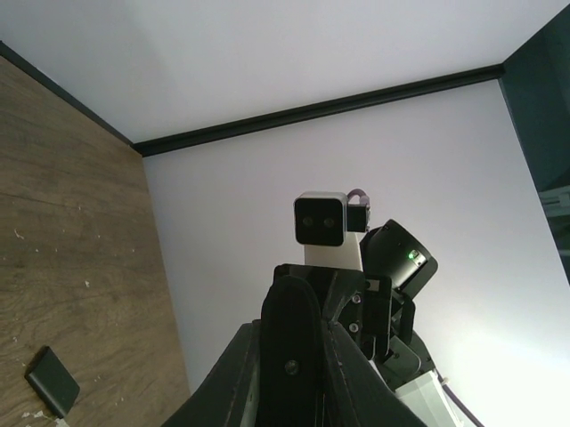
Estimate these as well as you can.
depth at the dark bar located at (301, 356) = 7 centimetres
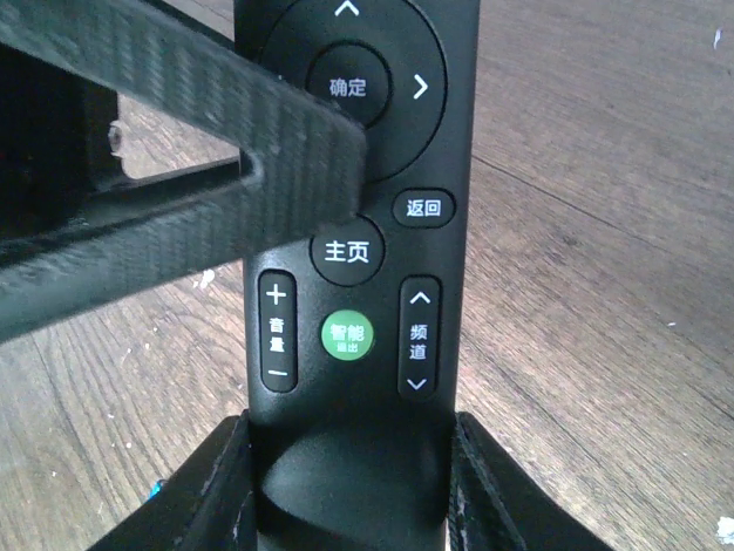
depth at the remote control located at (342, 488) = 8 centimetres
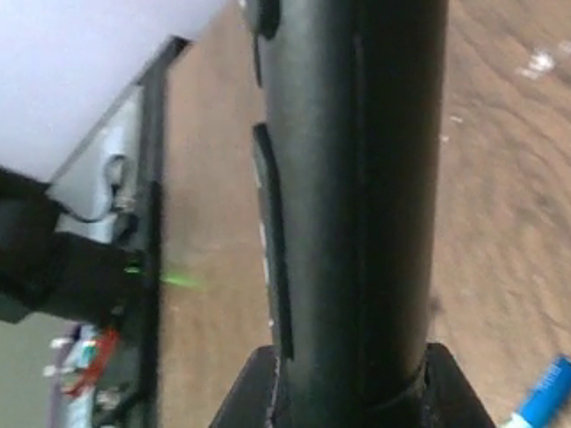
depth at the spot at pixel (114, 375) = 53 centimetres
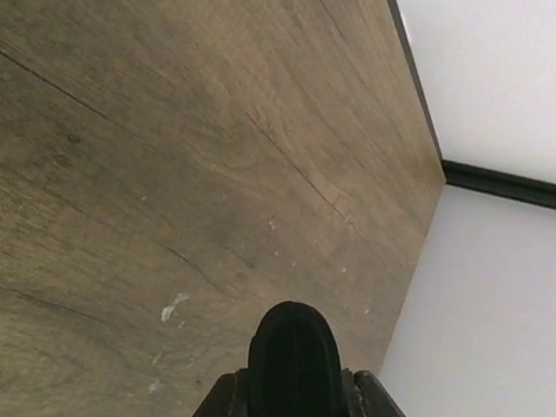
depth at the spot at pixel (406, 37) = 55 centimetres
